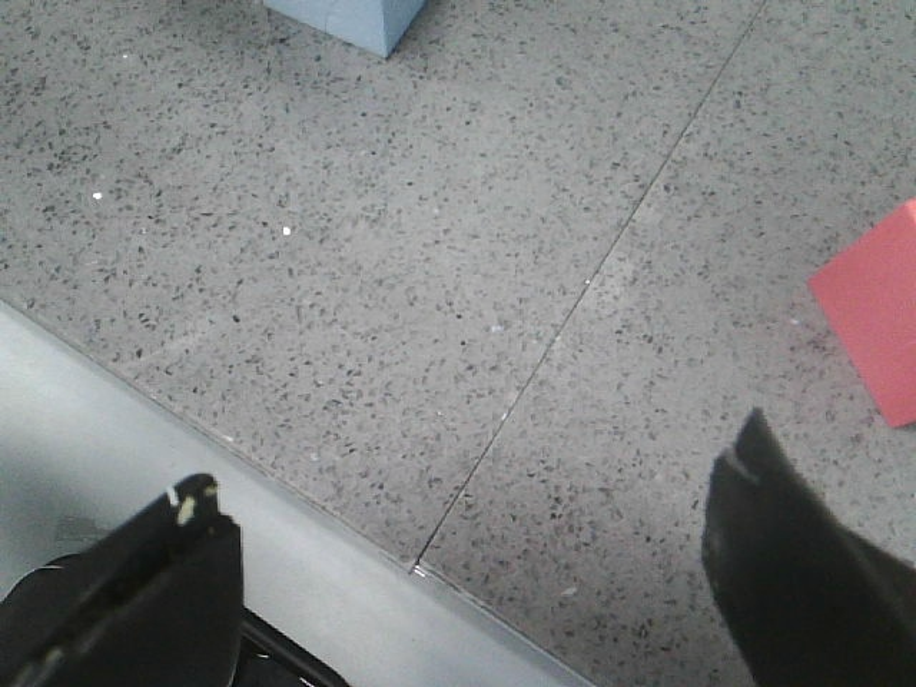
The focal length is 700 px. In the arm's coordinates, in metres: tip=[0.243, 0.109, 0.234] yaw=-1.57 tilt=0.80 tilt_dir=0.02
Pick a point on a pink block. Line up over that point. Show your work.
Pink block: at (863, 289)
Where the gripper would land: (474, 587)
Offset right in the image ≈ 0.136 m
Offset up in the image ≈ 0.091 m
Image right, in the arm's axes = (cos(yaw), sin(yaw)) = (cos(-1.57), sin(-1.57)) = (0.001, -1.000)
Image up, in the arm's axes = (-sin(yaw), cos(yaw)) = (1.000, 0.001)
Move = offset right * image right + offset up * image up = 0.136 * (0.001, -1.000) + 0.091 * (1.000, 0.001) = (0.091, -0.136) m
New position = tip + move = (0.243, 0.109) + (0.091, -0.136) = (0.334, -0.027) m
Distance to move = sqrt(0.091^2 + (-0.136)^2) = 0.164 m
Lined up to begin with (within 0.02 m)? 0.164 >= 0.02, so no
